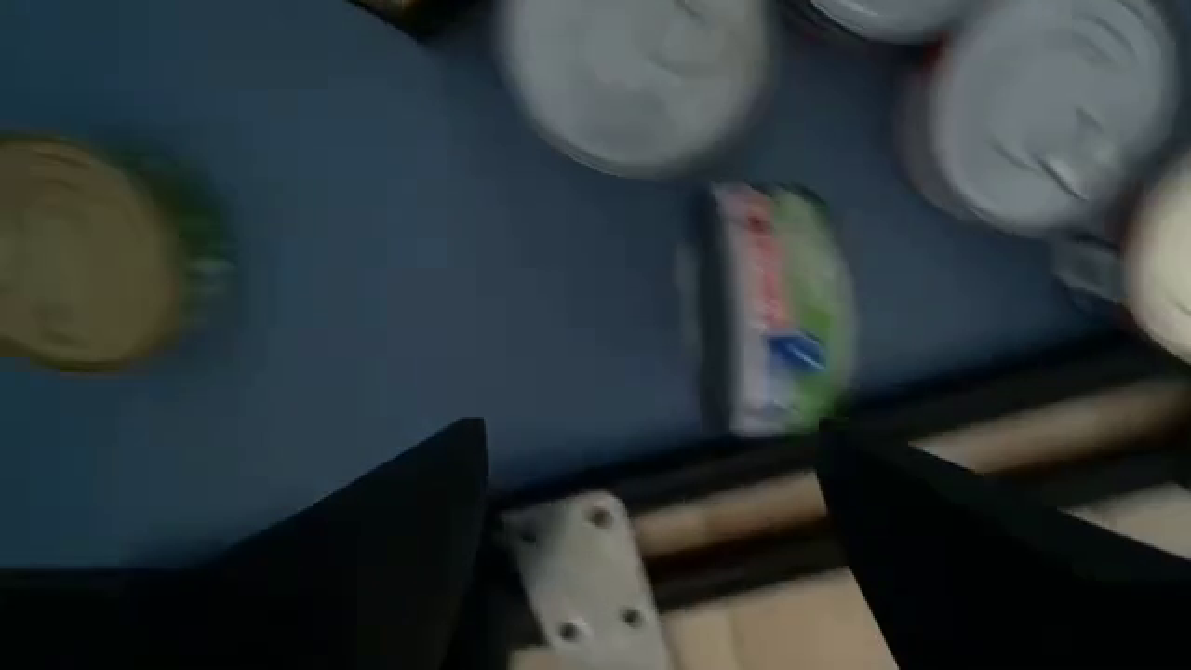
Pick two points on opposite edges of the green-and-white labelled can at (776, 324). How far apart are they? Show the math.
Physical size ≈ 7.7 cm
Edges: (776, 188), (776, 434)
Size in pixels = 434 − 188 = 246 px
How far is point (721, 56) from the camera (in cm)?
19.5
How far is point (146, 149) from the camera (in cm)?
22.7
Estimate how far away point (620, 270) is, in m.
0.24
